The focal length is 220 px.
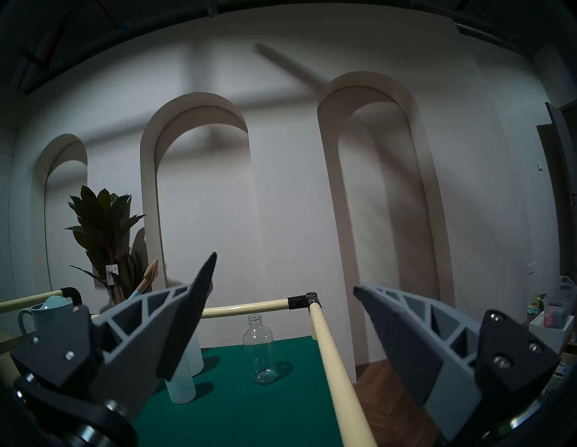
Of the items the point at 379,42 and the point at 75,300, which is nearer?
the point at 75,300

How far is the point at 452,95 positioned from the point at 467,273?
1408mm

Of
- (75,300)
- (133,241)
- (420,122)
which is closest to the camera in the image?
(75,300)

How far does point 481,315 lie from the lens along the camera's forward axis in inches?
54.33

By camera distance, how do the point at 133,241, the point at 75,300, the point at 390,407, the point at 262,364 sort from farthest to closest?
the point at 133,241, the point at 390,407, the point at 75,300, the point at 262,364

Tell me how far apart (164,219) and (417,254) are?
1.973 meters

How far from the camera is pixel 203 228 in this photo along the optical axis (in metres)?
1.632

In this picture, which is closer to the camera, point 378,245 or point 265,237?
point 265,237

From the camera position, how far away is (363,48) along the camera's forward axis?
1546 mm

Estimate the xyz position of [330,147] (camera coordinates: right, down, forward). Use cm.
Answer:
(35.3, -58.9, 168.1)

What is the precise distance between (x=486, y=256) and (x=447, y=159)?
78.2 centimetres

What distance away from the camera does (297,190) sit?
1461mm

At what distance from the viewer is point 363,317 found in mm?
1586

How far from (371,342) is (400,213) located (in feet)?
3.309

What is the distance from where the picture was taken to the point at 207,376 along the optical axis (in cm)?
45.8

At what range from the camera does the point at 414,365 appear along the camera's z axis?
0.069 metres

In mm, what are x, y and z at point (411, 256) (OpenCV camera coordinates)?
(971, 258, 1617)

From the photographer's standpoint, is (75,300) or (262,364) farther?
(75,300)

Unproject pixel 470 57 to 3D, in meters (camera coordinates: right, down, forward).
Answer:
(1.748, -1.569, 1.561)

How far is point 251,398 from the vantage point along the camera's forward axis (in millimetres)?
372

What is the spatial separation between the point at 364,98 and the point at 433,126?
587 millimetres

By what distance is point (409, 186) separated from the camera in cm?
165.5

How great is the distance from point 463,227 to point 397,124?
3.110 feet
